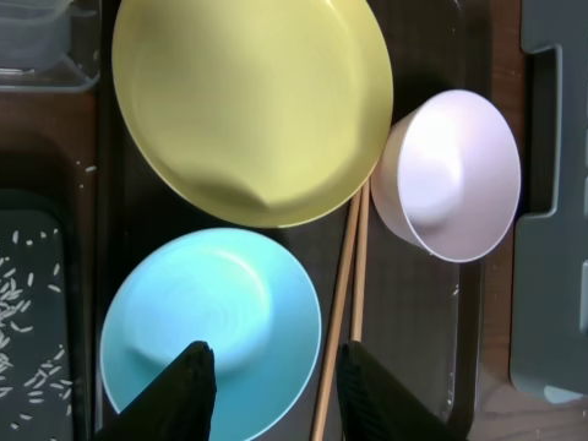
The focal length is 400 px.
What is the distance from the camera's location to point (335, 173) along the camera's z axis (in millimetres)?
283

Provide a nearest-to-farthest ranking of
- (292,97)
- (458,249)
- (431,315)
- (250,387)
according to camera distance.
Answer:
(250,387) → (292,97) → (458,249) → (431,315)

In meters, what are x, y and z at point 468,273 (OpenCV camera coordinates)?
(0.151, 0.046, 0.352)

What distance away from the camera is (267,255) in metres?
0.23

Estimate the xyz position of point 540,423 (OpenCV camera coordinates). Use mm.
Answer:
(248, 205, 411)

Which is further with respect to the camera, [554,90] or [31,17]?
[554,90]

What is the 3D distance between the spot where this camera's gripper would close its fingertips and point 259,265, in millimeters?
148

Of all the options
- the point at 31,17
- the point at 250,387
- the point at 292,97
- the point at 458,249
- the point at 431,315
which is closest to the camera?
the point at 31,17

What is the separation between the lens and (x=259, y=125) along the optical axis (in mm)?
262

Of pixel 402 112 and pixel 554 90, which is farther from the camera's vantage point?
pixel 554 90

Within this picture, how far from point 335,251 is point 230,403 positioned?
0.406 feet

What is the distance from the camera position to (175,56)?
0.23 m

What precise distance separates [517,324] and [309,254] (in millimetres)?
232

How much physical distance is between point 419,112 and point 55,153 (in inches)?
8.64

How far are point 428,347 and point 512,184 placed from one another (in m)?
0.15

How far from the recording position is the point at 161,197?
0.24 m

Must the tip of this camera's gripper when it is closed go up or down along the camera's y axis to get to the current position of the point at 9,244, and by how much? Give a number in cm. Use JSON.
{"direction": "up", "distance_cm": 2.1}

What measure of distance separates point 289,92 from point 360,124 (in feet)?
0.19

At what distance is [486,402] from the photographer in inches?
14.72

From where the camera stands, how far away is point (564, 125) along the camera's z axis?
0.35m

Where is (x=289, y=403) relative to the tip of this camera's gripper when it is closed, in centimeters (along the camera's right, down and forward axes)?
(0.3, 7.1, 13.2)

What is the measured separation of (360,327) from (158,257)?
17.0 centimetres

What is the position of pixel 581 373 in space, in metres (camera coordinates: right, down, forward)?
(0.234, 0.124, 0.334)

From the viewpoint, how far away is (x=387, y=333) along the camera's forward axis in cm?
31.7

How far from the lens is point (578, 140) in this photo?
33.9 centimetres

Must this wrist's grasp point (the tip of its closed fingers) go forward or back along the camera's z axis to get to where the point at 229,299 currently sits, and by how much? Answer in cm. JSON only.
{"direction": "forward", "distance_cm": 15.7}

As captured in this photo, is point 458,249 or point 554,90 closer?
point 458,249
